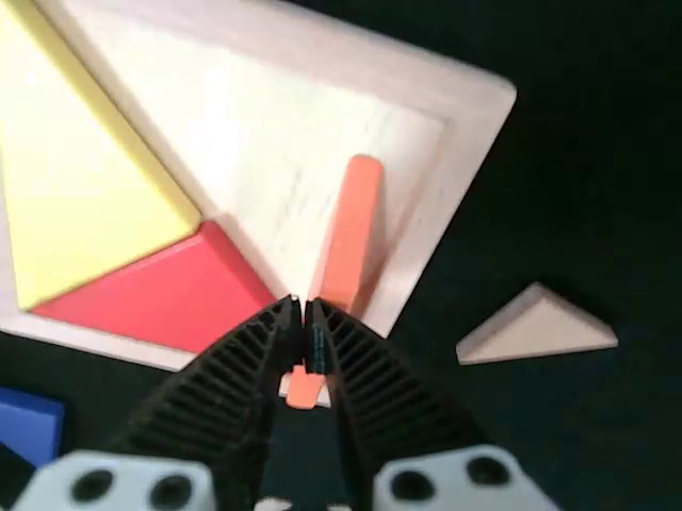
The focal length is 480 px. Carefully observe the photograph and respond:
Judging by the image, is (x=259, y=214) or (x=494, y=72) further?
(x=259, y=214)

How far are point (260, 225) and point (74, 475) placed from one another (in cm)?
7.9

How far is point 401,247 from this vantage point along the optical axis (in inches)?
5.51

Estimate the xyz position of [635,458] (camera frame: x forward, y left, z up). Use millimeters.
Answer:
(202, -126, -88)

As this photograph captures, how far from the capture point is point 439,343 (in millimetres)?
166

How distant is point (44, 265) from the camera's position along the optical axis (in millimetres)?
146

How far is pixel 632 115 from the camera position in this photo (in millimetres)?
118

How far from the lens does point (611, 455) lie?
0.659ft

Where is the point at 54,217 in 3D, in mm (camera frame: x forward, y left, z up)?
(136, 78, 9)

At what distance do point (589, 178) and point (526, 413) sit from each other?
10.0cm

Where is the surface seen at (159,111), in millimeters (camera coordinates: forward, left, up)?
(120, 43, 34)

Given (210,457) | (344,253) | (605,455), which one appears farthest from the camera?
(605,455)

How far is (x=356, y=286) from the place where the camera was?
13.8 centimetres

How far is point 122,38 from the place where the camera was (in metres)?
0.110

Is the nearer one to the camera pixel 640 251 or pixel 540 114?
pixel 540 114

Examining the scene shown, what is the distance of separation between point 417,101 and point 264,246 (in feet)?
0.195

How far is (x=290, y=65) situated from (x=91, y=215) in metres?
0.071

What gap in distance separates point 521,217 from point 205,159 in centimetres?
8.8

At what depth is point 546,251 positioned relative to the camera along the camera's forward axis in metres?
0.142

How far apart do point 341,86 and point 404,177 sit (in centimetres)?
2.9

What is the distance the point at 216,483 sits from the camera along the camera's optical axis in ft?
0.247

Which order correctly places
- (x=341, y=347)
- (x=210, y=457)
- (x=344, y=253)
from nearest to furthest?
(x=210, y=457) → (x=341, y=347) → (x=344, y=253)
